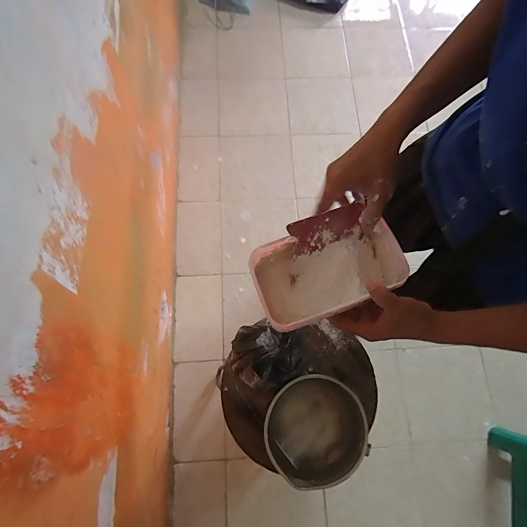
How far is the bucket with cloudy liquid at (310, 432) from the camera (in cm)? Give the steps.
Endpoints: (316, 374), (316, 490)
Physical size ≈ 22.4 cm
Apparent size = 490 − 374 = 116 px
Focal length ≈ 330 px
Distance from the camera = focal length × physical size ÷ apparent size = 330 × 22.4 ÷ 116 = 63.7 cm
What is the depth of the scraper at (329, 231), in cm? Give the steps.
Endpoints: (287, 232), (364, 206)
Physical size ≈ 10.5 cm
Apparent size = √((364 − 287)² + (232 − 206)²) = 81 px
Distance from the camera = focal length × physical size ÷ apparent size = 330 × 10.5 ÷ 81 = 42.8 cm
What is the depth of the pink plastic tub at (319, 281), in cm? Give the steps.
Endpoints: (257, 296), (399, 245)
Physical size ≈ 20.0 cm
Apparent size = √((399 − 257)² + (296 − 245)²) = 151 px
Distance from the camera = focal length × physical size ÷ apparent size = 330 × 20.0 ÷ 151 = 43.7 cm
